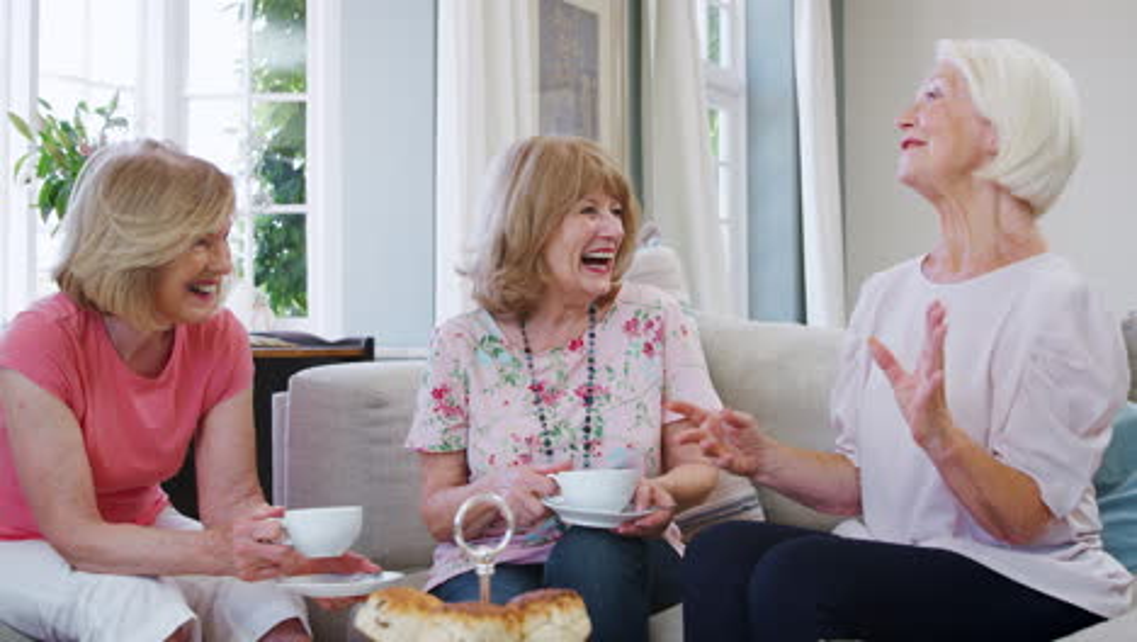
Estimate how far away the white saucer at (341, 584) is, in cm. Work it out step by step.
Edge pixels: (278, 585), (404, 578)
Real size: about 12.4 cm
Size in pixels = sqrt((404 - 278)^2 + (585 - 578)^2) = 126 px
Focal length: about 1260 px
Depth = focal length * real size / size in pixels = 1260 * 12.4 / 126 = 124.0 cm
